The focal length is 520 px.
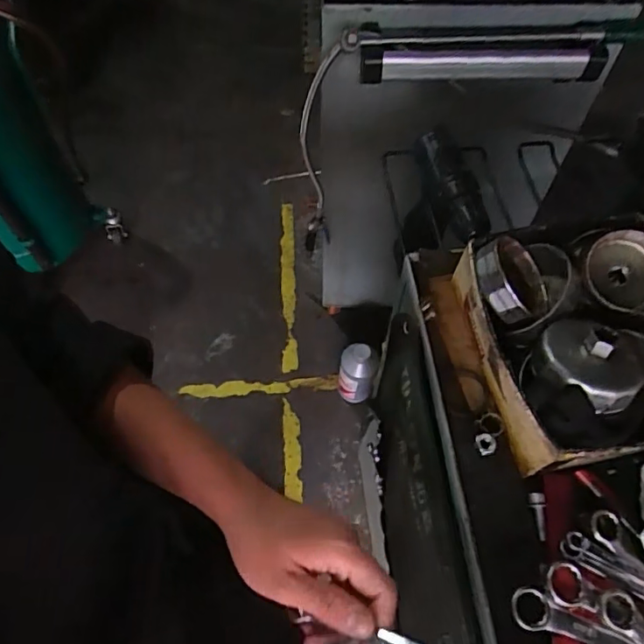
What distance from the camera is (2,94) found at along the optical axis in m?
1.31

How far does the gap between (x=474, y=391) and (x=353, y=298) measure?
3.078ft

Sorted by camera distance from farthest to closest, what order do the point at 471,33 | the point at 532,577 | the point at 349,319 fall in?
1. the point at 349,319
2. the point at 471,33
3. the point at 532,577

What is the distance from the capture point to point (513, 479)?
1.452 ft

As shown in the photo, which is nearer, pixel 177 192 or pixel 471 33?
pixel 471 33

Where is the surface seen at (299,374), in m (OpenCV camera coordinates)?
(-0.067, 0.156, 1.565)

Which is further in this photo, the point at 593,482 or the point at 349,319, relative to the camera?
the point at 349,319

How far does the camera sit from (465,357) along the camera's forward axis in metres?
0.50

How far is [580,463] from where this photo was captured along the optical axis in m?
0.44

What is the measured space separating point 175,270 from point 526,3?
1.28 metres

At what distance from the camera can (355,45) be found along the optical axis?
2.430 feet

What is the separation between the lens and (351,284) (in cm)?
134.9

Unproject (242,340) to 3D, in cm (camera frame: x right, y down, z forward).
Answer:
(-24.2, 5.8, 160.3)

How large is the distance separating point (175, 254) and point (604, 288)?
1495 millimetres

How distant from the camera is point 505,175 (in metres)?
1.03

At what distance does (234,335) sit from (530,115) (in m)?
1.04

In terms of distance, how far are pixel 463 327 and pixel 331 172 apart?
62.7 cm

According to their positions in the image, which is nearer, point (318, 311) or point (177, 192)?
point (318, 311)

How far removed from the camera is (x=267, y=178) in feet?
6.20

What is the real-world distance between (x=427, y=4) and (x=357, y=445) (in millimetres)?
1017

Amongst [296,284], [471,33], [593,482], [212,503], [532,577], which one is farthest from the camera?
[296,284]

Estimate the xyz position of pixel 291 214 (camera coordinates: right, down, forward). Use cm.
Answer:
(-10.4, -36.8, 180.0)

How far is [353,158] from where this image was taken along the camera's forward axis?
3.280ft
